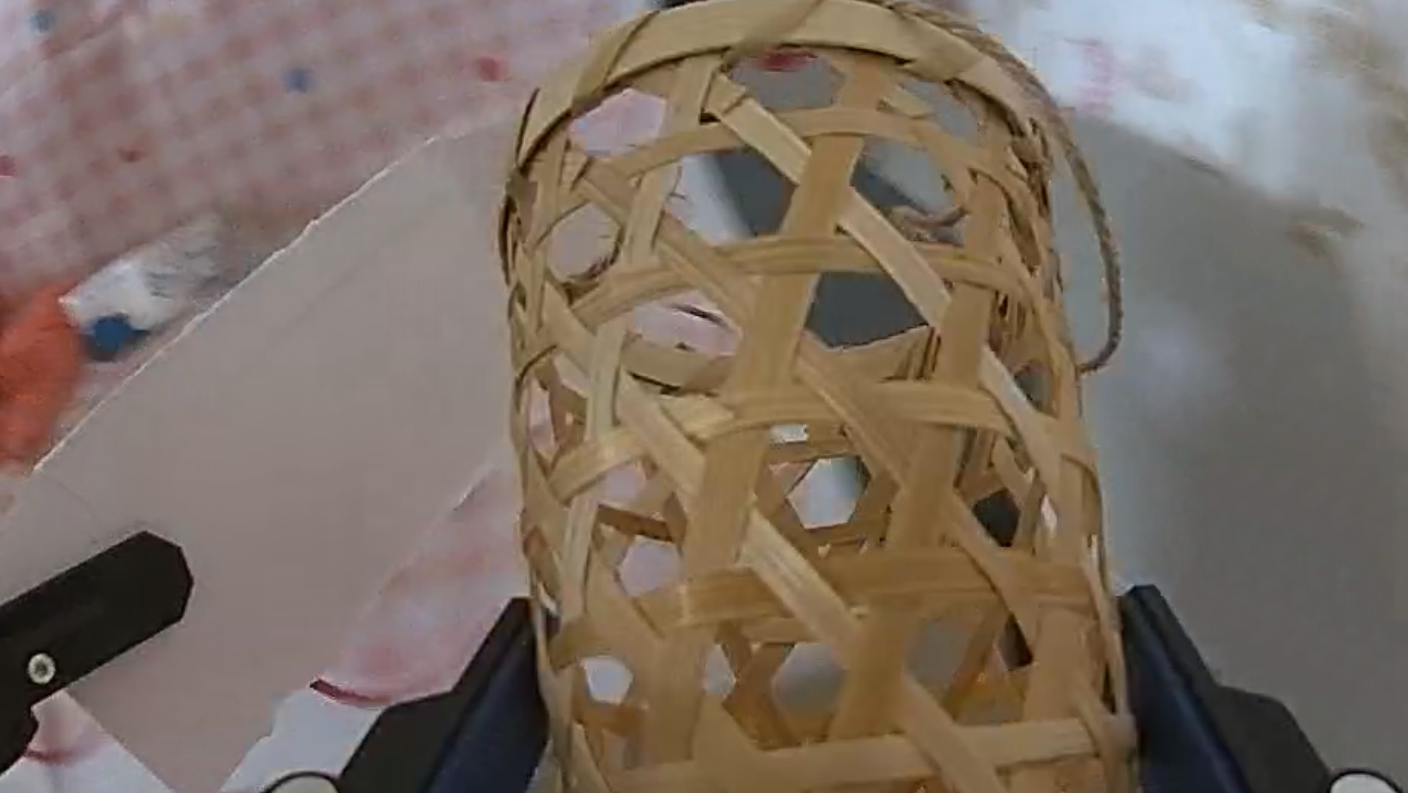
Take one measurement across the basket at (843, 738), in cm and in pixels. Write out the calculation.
Real size ~ 6.3 cm
Opposite edges: (537, 622), (1105, 578)
Size in pixels = sqrt((1105 - 537)**2 + (622 - 578)**2) = 570 px
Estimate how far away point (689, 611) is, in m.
0.088
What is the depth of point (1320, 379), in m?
0.488
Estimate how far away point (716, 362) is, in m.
0.098
